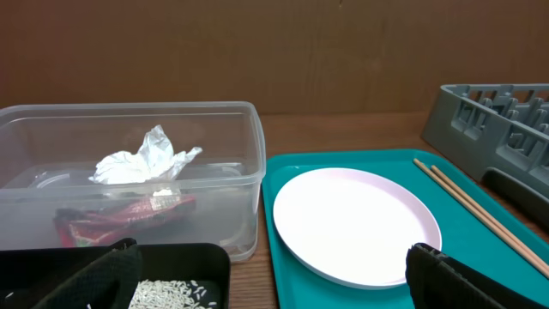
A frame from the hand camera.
### How far do the fingertips need to slide left or right to match up with the white tissue near (124,167)?
Left 0.184 metres.

### How far left or right of the fingertips is the teal tray near (472,245)?
Right 0.228 metres.

### What's the forward offset of the teal tray near (472,245) from the fingertips along the tool axis?
0.171 metres.

### What forward advance puts the fingertips level with the white tissue near (124,167)?
0.227 metres.

